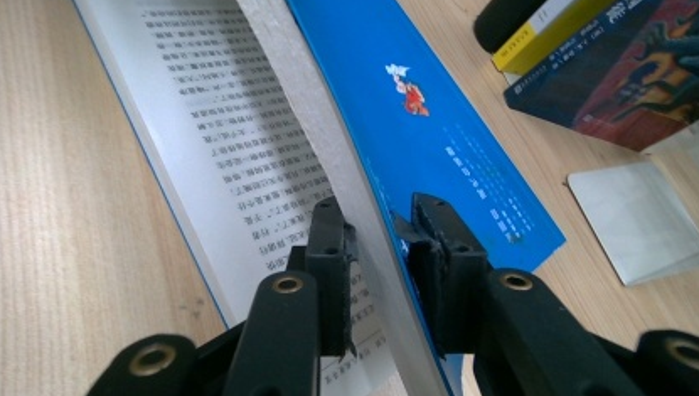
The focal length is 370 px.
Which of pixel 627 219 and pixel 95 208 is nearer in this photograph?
pixel 95 208

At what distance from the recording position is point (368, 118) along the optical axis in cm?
16.3

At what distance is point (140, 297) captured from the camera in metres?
0.14

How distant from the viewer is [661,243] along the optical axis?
10.94 inches

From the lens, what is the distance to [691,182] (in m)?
0.34

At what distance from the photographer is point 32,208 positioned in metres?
0.14

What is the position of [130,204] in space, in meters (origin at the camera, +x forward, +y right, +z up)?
(0.149, -0.090, -0.003)

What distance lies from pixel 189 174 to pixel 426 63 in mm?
145

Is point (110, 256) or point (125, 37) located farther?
point (125, 37)

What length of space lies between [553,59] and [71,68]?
0.28 m

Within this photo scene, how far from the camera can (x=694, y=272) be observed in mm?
283

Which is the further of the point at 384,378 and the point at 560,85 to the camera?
the point at 560,85

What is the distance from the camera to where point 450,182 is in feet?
0.57

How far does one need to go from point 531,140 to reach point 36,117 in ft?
0.97

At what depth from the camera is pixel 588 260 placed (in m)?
0.24

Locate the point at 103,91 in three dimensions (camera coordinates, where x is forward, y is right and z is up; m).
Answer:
(0.165, -0.112, 0.048)

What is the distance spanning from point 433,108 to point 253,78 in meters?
0.10
